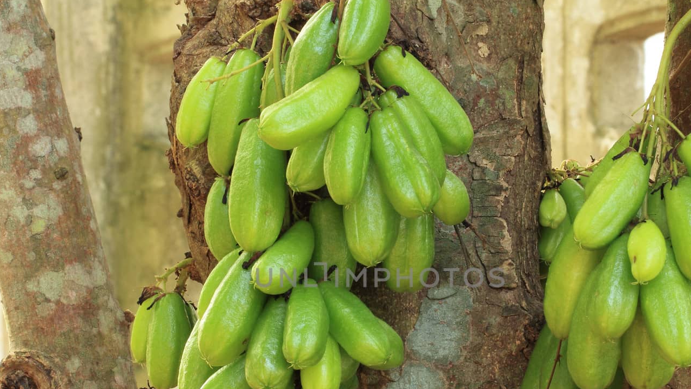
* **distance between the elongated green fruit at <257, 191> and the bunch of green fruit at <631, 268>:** 7.4 inches
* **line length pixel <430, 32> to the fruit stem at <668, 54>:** 5.3 inches
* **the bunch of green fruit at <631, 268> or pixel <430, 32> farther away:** pixel <430, 32>
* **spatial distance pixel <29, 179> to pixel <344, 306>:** 10.5 inches
